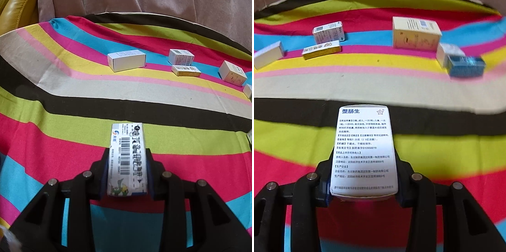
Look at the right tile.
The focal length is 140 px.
Prompt: Does the white box at [363, 149] measure less than 6 centimeters from side to side? Return JSON.
Response: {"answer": true}

